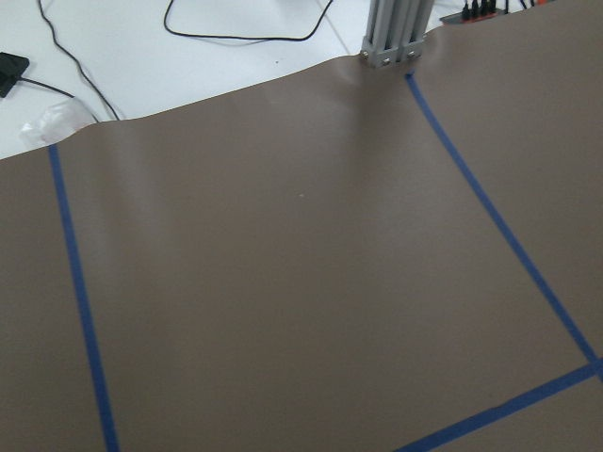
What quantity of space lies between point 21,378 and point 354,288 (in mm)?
297

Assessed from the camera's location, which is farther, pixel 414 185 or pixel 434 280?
pixel 414 185

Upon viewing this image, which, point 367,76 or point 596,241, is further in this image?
point 367,76

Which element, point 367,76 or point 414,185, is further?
point 367,76

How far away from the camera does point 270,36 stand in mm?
676

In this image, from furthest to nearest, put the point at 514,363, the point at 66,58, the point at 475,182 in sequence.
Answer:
the point at 66,58, the point at 475,182, the point at 514,363

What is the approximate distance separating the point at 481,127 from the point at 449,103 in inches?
1.78

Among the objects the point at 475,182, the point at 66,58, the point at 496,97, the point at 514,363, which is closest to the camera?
the point at 514,363

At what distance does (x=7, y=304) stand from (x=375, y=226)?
0.35 metres

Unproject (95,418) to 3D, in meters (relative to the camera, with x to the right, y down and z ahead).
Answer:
(-0.168, 0.156, 0.356)

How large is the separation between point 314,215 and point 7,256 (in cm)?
29.6

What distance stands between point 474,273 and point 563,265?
0.283 ft

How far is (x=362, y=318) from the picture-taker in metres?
0.39

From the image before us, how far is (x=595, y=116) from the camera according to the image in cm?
48.2

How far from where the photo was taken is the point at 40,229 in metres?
0.43

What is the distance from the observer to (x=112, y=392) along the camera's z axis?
1.196ft

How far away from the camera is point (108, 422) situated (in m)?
0.35

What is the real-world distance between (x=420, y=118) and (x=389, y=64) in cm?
8.0

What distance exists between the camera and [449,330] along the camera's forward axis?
0.39m

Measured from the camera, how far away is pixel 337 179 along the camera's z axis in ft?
1.47

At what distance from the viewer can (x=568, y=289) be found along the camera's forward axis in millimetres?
400

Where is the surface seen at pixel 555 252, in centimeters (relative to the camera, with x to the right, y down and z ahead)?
(24.1, 2.4, 41.5)

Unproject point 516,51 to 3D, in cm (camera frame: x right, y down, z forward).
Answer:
(25.8, -21.2, 52.3)
